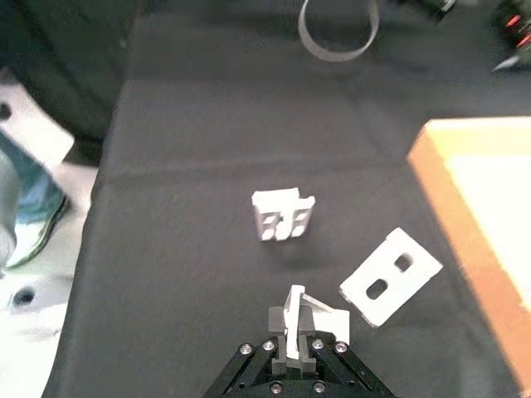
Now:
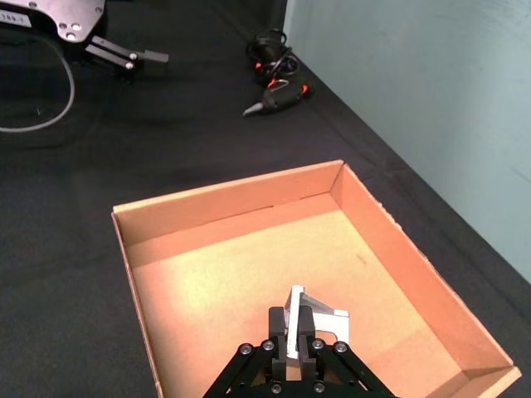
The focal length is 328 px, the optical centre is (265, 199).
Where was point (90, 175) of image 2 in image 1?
[372, 103]
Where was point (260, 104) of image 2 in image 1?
[516, 59]
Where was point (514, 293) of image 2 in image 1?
out of view
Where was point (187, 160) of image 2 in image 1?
[448, 102]
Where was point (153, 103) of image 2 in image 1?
[408, 51]
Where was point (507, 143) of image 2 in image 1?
out of view
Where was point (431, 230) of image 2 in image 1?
out of view
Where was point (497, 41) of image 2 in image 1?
out of view
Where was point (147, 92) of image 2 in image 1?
[401, 41]
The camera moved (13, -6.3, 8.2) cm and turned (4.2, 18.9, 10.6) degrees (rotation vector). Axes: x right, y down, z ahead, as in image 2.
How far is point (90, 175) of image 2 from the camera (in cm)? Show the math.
Same point in image 1: (372, 103)
Lens distortion: small
With the camera's turn undone = (372, 103) rotated by (-4.2, -18.9, -10.6) degrees = (244, 125)
Shift in x = 244 - 90 = 154 px
Pixels from centre = 244 - 265 = -21 px
Depth = (focal length * move right - pixels from centre * move ahead) / shift = (328 * 13 - (-21) * 8.2) / 154 = (4264 - (-172.2)) / 154 = 4436.2 / 154 = 28.8 cm
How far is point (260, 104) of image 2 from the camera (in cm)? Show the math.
Same point in image 1: (516, 59)
Lens distortion: small
With the camera's turn undone = (516, 59) rotated by (-4.2, -18.9, -10.6) degrees = (350, 78)
Shift in x = 350 - 260 = 90 px
Pixels from centre = 350 - 265 = 85 px
Depth = (focal length * move right - pixels from centre * move ahead) / shift = (328 * 13 - 85 * 8.2) / 90 = (4264 - 697) / 90 = 3567 / 90 = 39.6 cm
